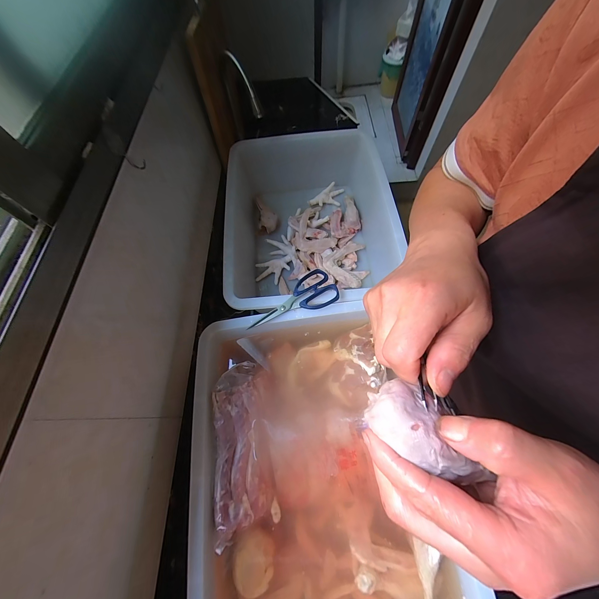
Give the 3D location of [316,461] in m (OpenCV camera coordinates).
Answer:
(0.029, 0.277, 0.436)

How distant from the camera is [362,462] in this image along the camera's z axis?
0.433 m

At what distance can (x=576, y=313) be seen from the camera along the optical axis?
0.577 ft

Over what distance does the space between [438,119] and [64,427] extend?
4.716 ft

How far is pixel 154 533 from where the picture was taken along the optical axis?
0.377m

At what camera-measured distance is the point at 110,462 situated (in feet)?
0.988

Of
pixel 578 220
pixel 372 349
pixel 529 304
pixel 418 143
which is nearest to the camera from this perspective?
pixel 578 220

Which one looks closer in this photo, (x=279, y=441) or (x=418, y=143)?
(x=279, y=441)

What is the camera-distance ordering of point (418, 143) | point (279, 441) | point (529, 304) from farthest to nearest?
point (418, 143), point (279, 441), point (529, 304)

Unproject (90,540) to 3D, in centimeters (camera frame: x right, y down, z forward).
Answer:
(-22.2, 25.7, 27.1)

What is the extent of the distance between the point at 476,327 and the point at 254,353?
399 millimetres

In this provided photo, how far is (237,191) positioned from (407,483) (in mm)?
723

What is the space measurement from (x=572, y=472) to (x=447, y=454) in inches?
1.96

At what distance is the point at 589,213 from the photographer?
0.159 meters

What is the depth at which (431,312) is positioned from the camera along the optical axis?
0.153 meters

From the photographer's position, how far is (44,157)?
26.1 centimetres

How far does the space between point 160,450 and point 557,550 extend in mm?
462

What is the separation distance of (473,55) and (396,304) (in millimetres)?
1125

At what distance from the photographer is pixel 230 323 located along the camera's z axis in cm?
48.3

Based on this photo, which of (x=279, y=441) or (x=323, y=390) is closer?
(x=279, y=441)

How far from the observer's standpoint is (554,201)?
0.173 metres

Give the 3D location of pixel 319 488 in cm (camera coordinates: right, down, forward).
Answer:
(3.3, 32.0, 43.0)
